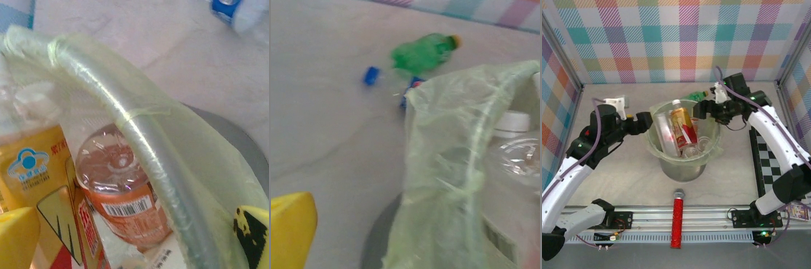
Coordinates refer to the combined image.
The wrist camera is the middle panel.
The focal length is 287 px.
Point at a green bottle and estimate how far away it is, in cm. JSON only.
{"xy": [424, 53], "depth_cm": 50.3}
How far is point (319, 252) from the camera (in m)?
0.326
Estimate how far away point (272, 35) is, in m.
0.444
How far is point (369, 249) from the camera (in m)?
0.350
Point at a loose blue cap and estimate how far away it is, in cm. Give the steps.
Location: (371, 75)
Edge pixels: (366, 85), (375, 67)
Size in the image = √((375 − 366)² + (85 − 67)²) = 20 px
Real size ≈ 3.4 cm
Depth = focal length × real size / size in the image = 287 × 3.4 / 20 = 48.8 cm
